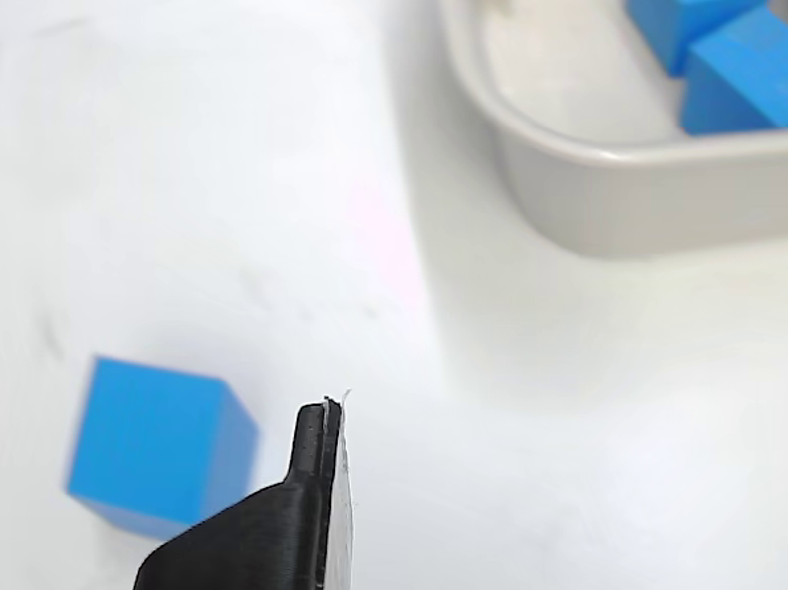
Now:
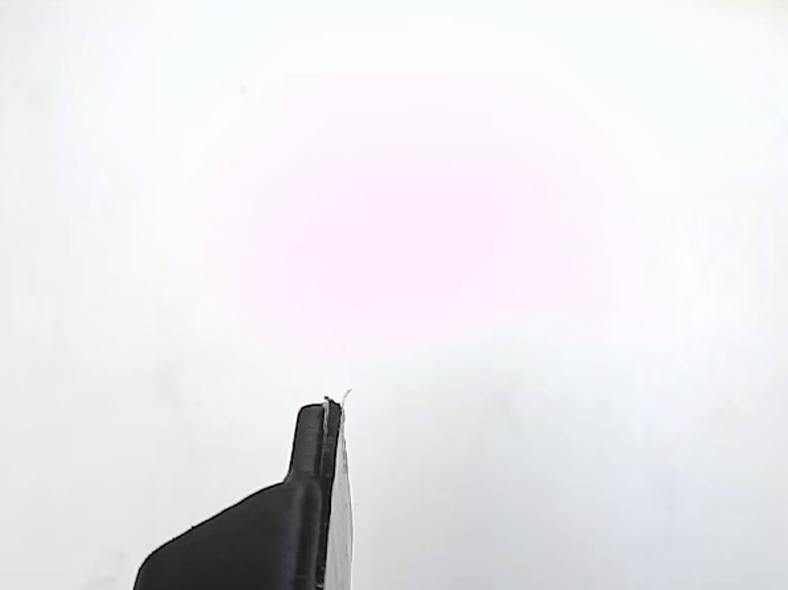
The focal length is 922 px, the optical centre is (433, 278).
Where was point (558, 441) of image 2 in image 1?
out of view
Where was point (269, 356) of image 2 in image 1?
out of view
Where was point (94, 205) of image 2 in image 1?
out of view
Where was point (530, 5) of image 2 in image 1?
[489, 391]
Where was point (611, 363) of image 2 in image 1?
out of view
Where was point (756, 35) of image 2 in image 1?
[737, 374]
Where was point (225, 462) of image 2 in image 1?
out of view
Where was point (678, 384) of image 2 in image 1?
out of view
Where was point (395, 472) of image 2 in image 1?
out of view
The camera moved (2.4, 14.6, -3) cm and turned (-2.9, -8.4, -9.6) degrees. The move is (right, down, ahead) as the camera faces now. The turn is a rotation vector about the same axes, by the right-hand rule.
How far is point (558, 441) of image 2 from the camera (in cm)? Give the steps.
Match in image 1: out of view, so can't triangulate
Depth by eye ≈ 27.6 cm
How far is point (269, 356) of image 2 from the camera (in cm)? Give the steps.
Match in image 1: out of view, so can't triangulate
Depth by eye ≈ 29.6 cm
